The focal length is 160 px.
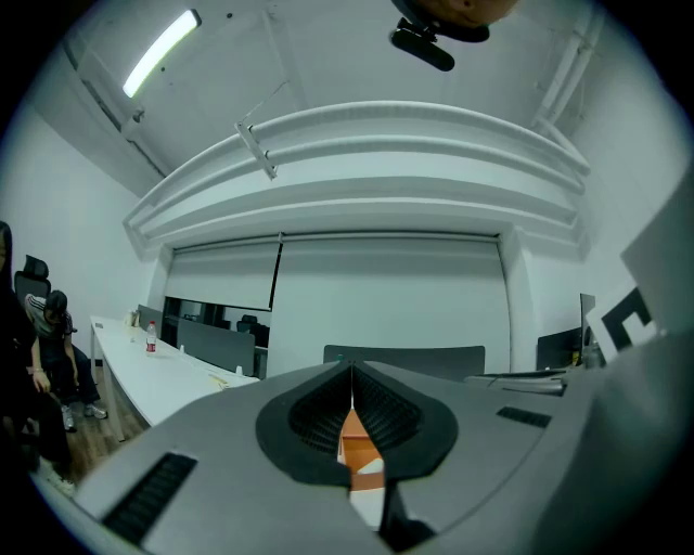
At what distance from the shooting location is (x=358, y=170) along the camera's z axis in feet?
3.398

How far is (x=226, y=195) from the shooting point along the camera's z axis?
47.68 inches

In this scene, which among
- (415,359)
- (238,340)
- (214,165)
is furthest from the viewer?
(214,165)

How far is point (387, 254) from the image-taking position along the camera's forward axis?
3.863ft

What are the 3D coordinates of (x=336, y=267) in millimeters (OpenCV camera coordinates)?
(-93, -90, 1209)

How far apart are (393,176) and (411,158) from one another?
0.264 m

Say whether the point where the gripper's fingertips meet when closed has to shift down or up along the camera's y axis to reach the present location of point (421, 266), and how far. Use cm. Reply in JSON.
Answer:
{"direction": "up", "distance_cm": 14.8}

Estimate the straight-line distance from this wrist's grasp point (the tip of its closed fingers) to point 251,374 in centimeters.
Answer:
102.5

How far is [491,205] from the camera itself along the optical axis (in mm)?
1005

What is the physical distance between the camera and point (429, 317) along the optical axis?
3.319 ft

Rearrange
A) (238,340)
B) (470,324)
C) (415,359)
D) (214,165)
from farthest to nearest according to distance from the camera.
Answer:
(214,165) > (470,324) > (238,340) > (415,359)

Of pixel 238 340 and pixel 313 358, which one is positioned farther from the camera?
pixel 313 358

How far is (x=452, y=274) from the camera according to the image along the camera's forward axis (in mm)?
1063

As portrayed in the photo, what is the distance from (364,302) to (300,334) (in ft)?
1.654

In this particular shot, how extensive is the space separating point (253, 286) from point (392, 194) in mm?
1330

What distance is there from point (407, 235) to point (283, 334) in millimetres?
1175

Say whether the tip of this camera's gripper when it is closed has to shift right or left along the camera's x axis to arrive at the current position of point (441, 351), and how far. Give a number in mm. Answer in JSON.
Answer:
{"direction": "right", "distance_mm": 444}

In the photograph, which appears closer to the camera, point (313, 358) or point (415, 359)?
point (415, 359)

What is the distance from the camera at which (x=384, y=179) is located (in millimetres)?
1003

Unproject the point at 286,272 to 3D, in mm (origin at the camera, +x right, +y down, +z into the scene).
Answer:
(-498, -54, 1261)

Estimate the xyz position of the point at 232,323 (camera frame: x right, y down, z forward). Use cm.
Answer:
(-115.3, 43.8, 139.8)

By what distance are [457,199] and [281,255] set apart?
1.468 meters

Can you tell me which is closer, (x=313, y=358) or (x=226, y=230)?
(x=313, y=358)

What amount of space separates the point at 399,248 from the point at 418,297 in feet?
1.250

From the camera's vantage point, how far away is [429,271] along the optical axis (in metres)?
1.095

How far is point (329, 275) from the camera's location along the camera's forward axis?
119.9cm

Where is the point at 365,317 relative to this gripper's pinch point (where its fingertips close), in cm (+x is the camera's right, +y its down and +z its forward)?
(10.3, 19.9, 96.7)
